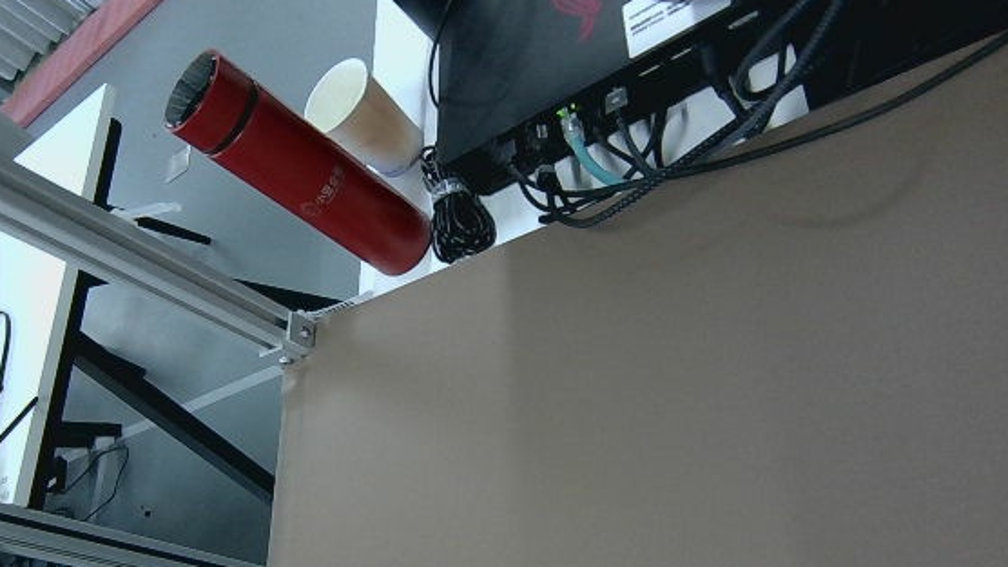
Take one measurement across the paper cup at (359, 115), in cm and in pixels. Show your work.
Actual size ≈ 10.5 cm
Edges: (322, 78), (409, 165)
Size in the image = √((409 − 322)² + (165 − 78)²) = 123 px
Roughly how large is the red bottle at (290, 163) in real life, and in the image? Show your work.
Actual size ≈ 22.7 cm
Edges: (179, 81), (419, 260)
Size in the image = √((419 − 179)² + (260 − 81)²) = 299 px
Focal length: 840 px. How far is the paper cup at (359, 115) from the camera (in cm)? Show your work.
Distance from the camera = focal length × actual size / size in the image = 840 × 10.5 / 123 = 71.7 cm
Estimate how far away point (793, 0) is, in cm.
47.7
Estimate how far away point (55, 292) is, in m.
1.211
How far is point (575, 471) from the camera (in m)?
0.486
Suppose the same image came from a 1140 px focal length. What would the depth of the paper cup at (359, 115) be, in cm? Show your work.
Distance from the camera = focal length × actual size / size in the image = 1140 × 10.5 / 123 = 97.3 cm
